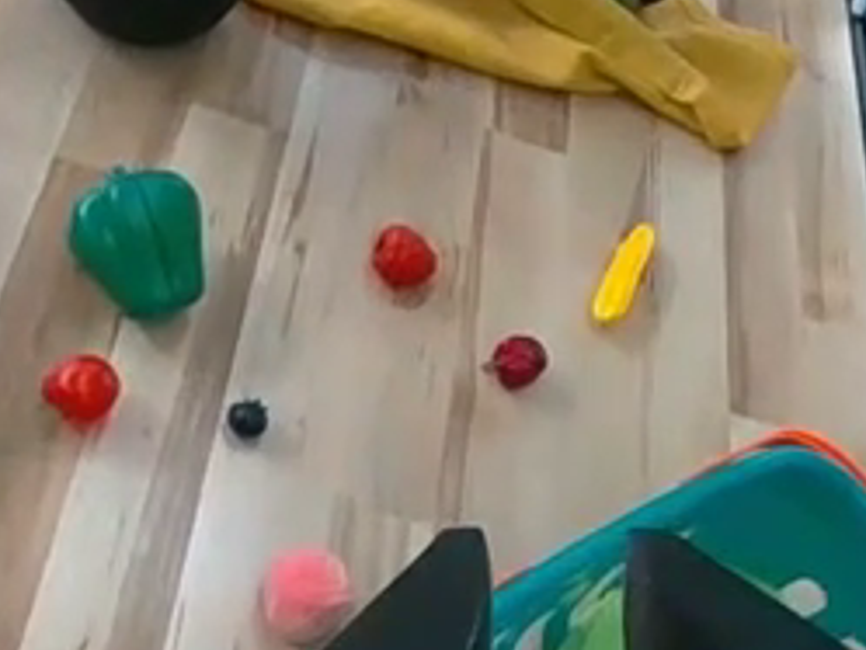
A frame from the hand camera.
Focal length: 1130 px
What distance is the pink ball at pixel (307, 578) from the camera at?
38.3cm
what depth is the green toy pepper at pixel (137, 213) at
40.2cm
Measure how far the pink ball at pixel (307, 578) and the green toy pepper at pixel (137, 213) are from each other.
14.3cm
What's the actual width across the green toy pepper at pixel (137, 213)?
4.5cm
